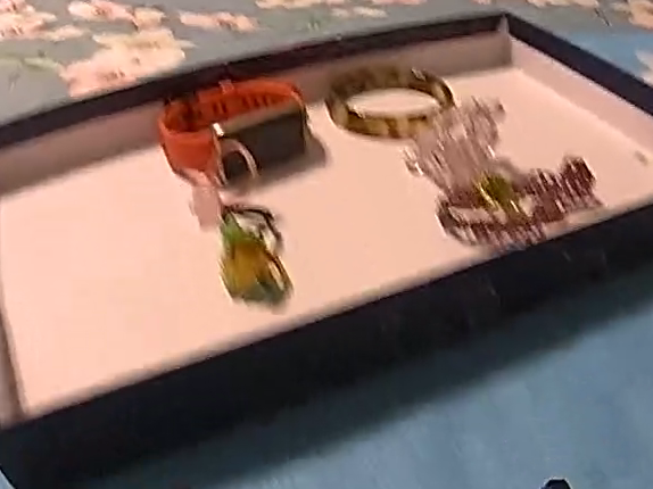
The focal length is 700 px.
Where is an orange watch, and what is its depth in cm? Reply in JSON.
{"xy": [232, 132], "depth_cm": 27.2}
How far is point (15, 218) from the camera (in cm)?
27.0
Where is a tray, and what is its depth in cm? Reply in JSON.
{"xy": [106, 342], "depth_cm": 21.7}
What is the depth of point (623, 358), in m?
0.212
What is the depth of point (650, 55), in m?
0.412
